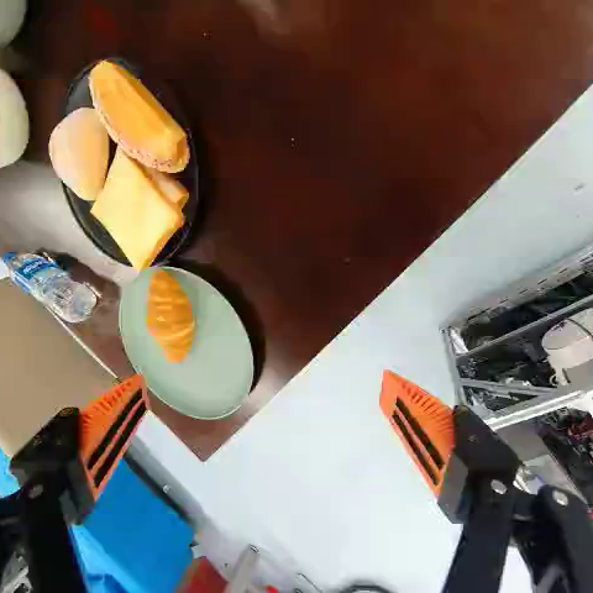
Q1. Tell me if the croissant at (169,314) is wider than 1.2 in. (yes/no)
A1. Yes.

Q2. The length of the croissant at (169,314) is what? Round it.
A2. End to end, the croissant at (169,314) spans about 5 in.

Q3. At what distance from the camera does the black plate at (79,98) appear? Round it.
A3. The black plate at (79,98) has a depth from the camera of 16 in.

